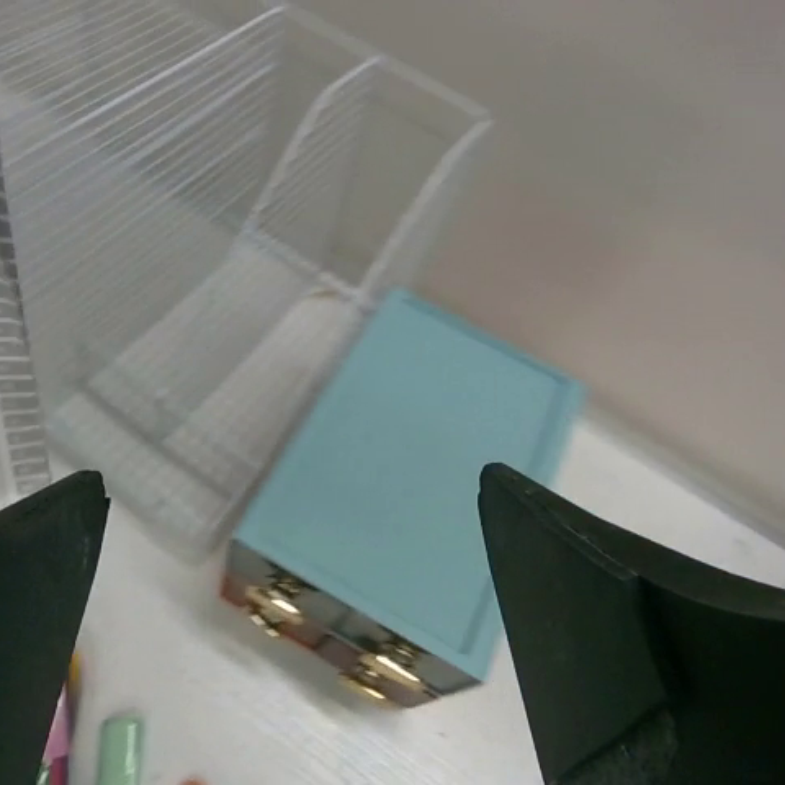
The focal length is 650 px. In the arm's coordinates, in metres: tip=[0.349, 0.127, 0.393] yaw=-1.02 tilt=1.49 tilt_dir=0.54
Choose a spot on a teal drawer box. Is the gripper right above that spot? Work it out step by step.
Teal drawer box: at (355, 556)
Going straight down, the gripper lands at: (214, 727)
Offset right in the image ≈ 0.070 m
Offset up in the image ≈ 0.071 m
Image right, in the arm's axes = (cos(yaw), sin(yaw)) = (cos(-1.02), sin(-1.02)) = (0.523, -0.852)
Image up, in the arm's axes = (-sin(yaw), cos(yaw)) = (0.852, 0.523)
Move = offset right × image right + offset up × image up = 0.070 × (0.523, -0.852) + 0.071 × (0.852, 0.523) = (0.097, -0.023) m
Goal = tip + move = (0.349, 0.127) + (0.097, -0.023) = (0.446, 0.104) m
Length of the move = √(0.097² + (-0.023)²) = 0.100 m
Lined up (within 0.02 m)? 0.100 ≥ 0.02, so no
